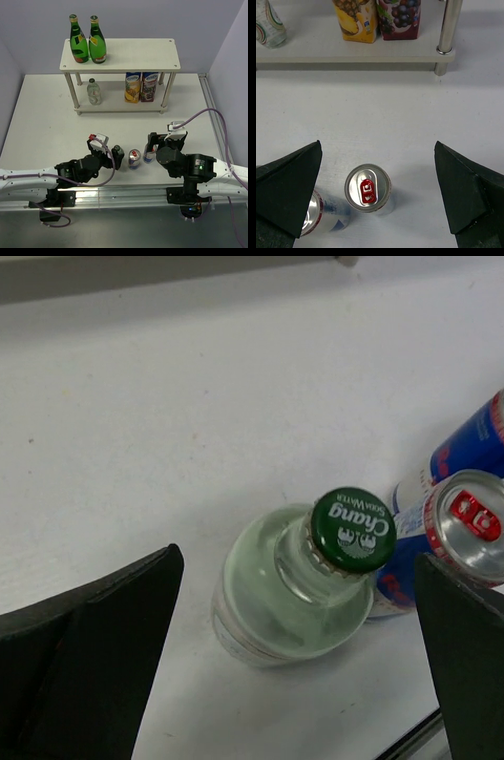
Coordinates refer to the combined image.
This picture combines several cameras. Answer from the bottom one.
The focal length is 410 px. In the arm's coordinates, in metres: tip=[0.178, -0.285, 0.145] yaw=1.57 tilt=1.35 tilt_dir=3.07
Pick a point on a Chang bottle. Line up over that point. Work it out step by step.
Chang bottle: pixel (292, 592)
Going straight down, the gripper lands at: (295, 559)
Offset right in the picture ≈ -0.002 m
Offset up in the picture ≈ -0.013 m
Picture right, in the arm's axes = (cos(yaw), sin(yaw)) = (cos(1.57), sin(1.57)) = (0.001, 1.000)
Picture up, in the arm's axes = (-sin(yaw), cos(yaw)) = (-1.000, 0.001)
Move = offset right * picture right + offset up * picture up = -0.002 * (0.001, 1.000) + (-0.013) * (-1.000, 0.001) = (0.013, -0.002) m
Target = tip + move = (0.178, -0.285) + (0.013, -0.002) = (0.191, -0.287) m
Length of the move = sqrt(0.013^2 + (-0.002)^2) = 0.013 m
Lined up already (within 0.02 m)? 0.013 < 0.02, so yes
